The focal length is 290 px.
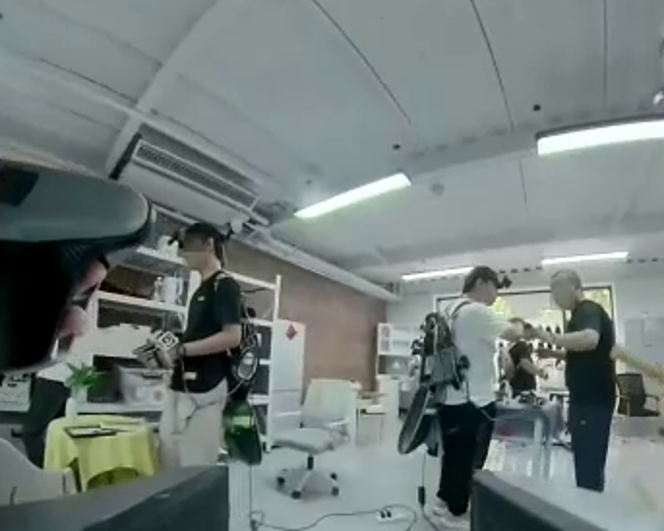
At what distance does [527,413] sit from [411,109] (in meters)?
2.393

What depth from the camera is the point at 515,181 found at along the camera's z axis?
286.3 cm

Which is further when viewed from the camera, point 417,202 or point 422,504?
point 417,202

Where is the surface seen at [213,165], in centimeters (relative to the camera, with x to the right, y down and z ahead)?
(-118.3, -103.5, 291.4)

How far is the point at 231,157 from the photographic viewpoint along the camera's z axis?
2918mm

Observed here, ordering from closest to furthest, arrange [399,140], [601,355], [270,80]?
[601,355] → [270,80] → [399,140]

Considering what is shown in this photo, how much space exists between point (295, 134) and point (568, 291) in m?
2.495

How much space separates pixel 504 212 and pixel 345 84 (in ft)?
8.353

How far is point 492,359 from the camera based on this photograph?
1.560 meters

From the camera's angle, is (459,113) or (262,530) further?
(459,113)

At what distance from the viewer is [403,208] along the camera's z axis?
373.6 cm

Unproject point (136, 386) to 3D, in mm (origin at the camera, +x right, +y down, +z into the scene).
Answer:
(-1610, 914, 2015)

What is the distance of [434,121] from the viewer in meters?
2.328

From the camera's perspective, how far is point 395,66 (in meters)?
1.906

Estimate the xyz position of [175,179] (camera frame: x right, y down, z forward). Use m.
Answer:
(-1.515, -0.882, 2.741)

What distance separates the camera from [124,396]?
195.3 cm

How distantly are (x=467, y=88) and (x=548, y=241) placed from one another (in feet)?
8.832

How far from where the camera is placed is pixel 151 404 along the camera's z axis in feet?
6.810

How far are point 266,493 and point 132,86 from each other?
11.268 feet

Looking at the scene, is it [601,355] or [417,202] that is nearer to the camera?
[601,355]

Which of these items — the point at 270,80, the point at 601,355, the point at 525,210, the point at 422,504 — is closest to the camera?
the point at 601,355

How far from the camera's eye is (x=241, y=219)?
3.468 metres

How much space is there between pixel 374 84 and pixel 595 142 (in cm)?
160.7
